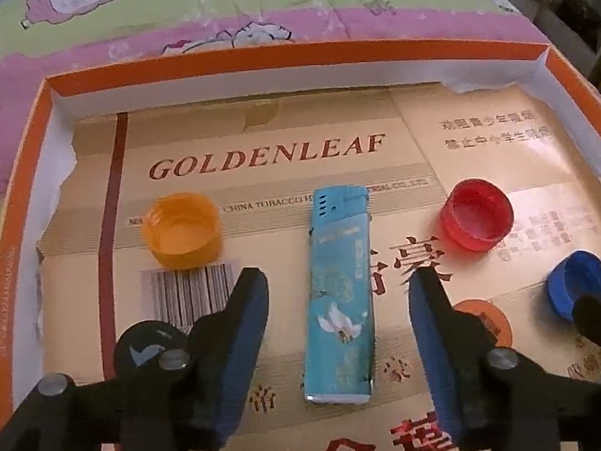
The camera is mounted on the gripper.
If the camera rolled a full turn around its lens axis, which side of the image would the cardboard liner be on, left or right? Right
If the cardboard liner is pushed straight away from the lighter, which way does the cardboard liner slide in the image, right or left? Right
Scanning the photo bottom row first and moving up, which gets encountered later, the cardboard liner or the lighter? The cardboard liner
